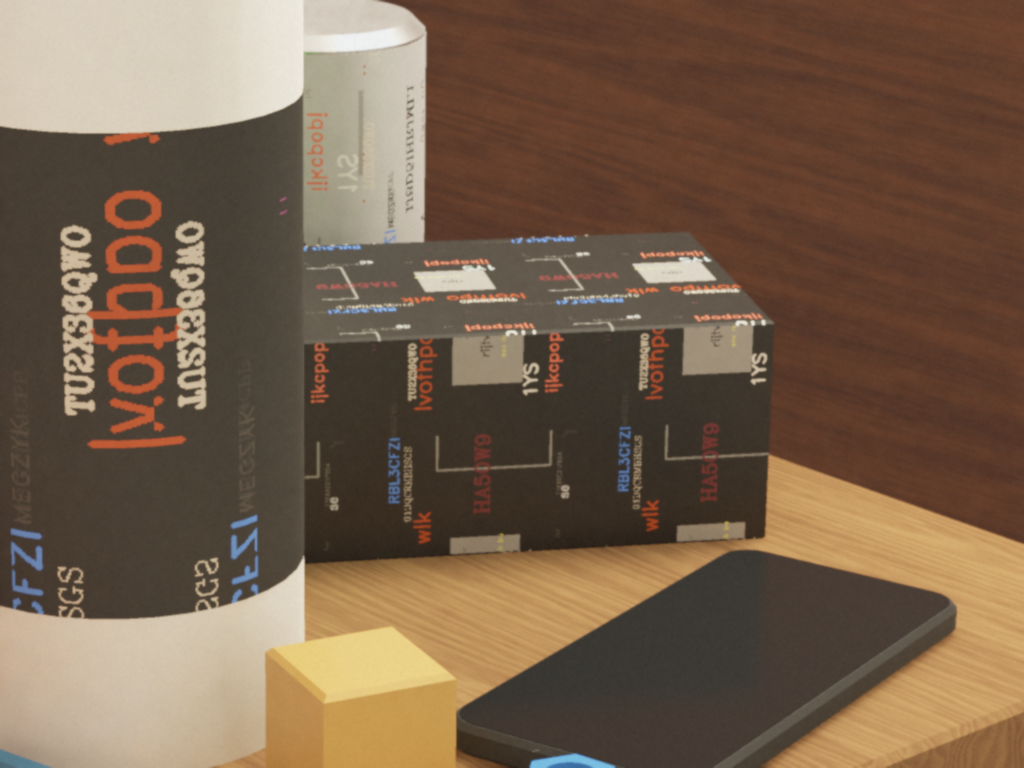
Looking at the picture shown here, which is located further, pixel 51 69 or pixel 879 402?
pixel 879 402

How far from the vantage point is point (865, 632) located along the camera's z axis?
0.859 meters

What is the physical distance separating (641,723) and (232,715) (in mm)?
97

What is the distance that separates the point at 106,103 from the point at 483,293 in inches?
8.96

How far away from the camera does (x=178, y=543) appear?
0.772 meters

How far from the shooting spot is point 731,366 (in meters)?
0.927

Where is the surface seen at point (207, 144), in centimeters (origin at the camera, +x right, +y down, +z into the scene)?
(-6.8, -5.3, 74.7)

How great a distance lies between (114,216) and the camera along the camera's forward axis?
74.4 cm

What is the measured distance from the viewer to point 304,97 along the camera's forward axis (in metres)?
0.998

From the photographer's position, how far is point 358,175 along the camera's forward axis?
100.8cm

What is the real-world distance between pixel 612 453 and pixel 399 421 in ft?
0.200

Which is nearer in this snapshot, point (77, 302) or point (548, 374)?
point (77, 302)

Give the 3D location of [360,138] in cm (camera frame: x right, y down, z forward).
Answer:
(-4.5, -7.3, 100.5)

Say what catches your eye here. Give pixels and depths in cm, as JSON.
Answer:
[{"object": "phone", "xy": [710, 668], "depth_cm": 83.4}]

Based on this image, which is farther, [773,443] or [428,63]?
[428,63]

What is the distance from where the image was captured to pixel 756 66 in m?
1.407

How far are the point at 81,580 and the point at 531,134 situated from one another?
0.775m

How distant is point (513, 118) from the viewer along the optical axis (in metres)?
1.529
